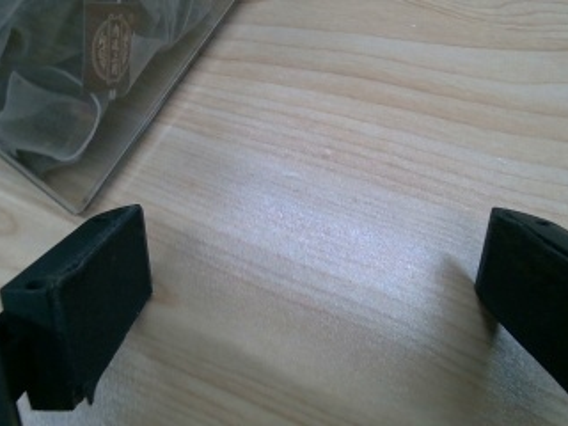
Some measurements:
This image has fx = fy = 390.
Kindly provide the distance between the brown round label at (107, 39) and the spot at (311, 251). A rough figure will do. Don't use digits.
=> Seven centimetres.
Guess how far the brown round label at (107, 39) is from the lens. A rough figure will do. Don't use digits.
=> Nine centimetres.
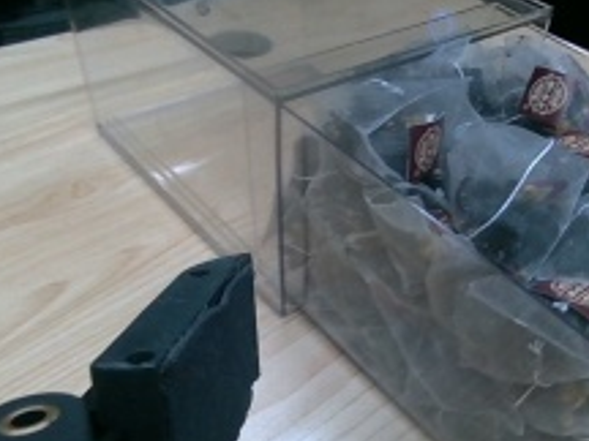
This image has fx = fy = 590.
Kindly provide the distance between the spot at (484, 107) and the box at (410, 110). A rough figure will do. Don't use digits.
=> Six centimetres.
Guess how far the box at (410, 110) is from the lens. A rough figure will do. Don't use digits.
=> Twenty centimetres.
